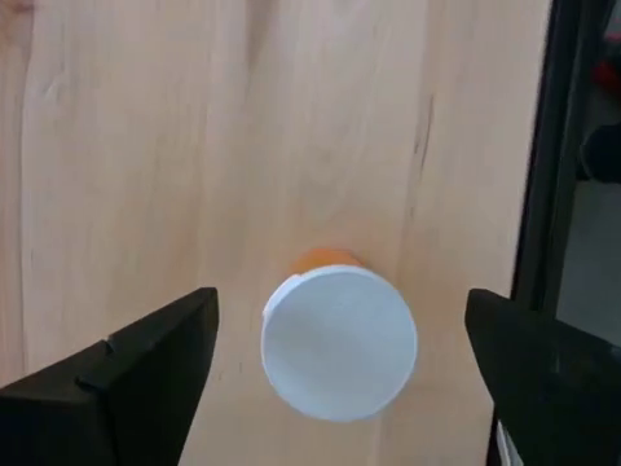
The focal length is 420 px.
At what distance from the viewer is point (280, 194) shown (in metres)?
0.183

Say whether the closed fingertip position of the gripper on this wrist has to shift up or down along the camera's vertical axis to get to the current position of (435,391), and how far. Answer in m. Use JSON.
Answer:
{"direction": "down", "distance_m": 0.055}

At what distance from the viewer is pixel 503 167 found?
0.186 metres

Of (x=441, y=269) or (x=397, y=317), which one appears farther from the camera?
(x=441, y=269)

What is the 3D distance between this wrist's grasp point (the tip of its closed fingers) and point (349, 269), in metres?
0.010

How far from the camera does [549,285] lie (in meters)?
0.191

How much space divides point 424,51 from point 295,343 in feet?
0.448

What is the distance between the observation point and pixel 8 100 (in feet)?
0.570

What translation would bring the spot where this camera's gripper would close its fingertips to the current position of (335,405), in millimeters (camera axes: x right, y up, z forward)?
(-4, -28, 6)

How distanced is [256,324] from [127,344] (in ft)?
0.393

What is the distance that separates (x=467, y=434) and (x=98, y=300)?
184mm

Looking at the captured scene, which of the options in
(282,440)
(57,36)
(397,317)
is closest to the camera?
(397,317)

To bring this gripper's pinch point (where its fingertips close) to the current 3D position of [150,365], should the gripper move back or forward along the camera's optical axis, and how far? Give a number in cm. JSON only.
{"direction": "back", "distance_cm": 4.0}

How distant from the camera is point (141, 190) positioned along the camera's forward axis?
0.592ft

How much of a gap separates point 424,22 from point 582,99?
0.251ft

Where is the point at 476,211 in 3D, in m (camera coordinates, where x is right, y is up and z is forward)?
(0.075, 0.010, 0.188)

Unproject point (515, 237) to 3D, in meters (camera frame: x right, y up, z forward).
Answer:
(0.094, -0.002, 0.190)

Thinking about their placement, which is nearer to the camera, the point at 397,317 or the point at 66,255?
the point at 397,317

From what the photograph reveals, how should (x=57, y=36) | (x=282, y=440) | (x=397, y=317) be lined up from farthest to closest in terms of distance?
(x=282, y=440)
(x=57, y=36)
(x=397, y=317)

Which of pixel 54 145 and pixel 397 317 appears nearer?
pixel 397 317

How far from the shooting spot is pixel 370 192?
185 millimetres

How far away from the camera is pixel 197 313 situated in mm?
89

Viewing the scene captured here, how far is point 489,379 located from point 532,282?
0.377ft

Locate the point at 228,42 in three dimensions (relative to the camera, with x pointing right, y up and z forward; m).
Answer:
(-0.034, 0.080, 0.175)

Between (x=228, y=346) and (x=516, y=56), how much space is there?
0.592 ft

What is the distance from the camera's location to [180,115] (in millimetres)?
178

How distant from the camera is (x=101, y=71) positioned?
6.85 inches
